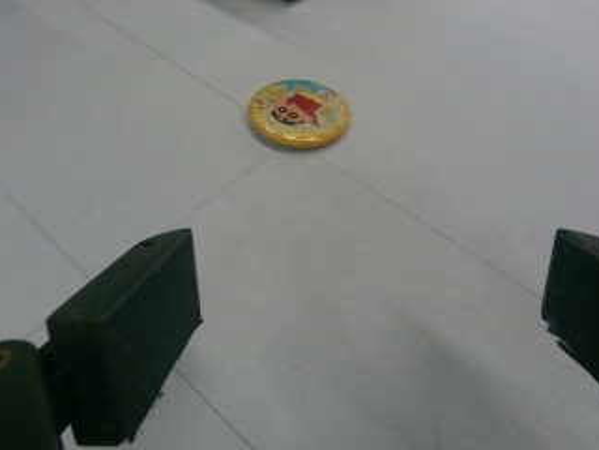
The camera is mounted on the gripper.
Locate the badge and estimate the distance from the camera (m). (300,113), 0.174 meters
